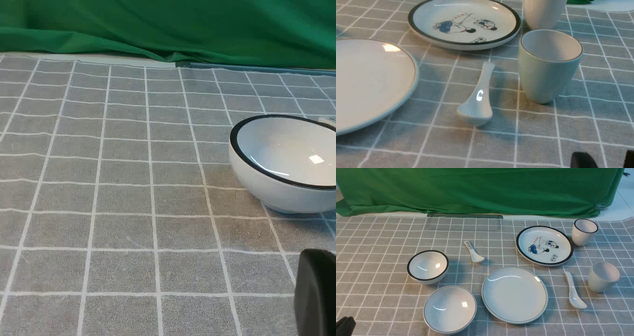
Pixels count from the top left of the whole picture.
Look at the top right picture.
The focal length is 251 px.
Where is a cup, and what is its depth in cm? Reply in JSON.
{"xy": [549, 63], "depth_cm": 27.3}
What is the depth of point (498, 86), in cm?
35.1
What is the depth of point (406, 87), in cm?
31.0
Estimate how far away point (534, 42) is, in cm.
32.4
